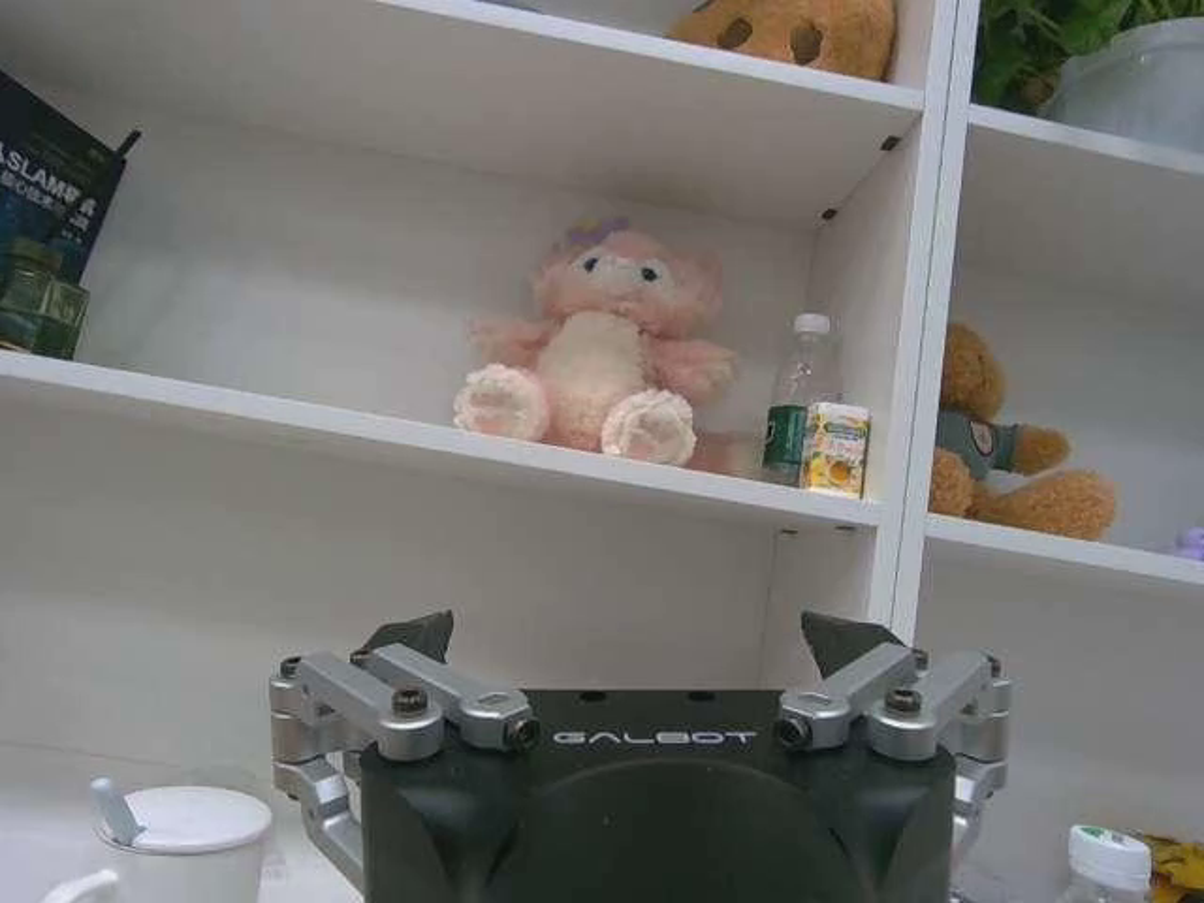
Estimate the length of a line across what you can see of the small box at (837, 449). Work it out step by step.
Real size ≈ 4.9 cm
Edges: (803, 446), (867, 453)
Size in the image = sqrt((867 - 803)^2 + (453 - 446)^2) = 64 px
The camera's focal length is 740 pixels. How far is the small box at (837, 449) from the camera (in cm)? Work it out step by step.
Depth = focal length * real size / size in the image = 740 * 4.9 / 64 = 56.7 cm
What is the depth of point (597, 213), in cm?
80.1
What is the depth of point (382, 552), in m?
0.74
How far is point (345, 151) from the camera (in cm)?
78.8
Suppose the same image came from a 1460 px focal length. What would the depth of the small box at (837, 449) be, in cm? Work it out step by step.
Depth = focal length * real size / size in the image = 1460 * 4.9 / 64 = 111.8 cm
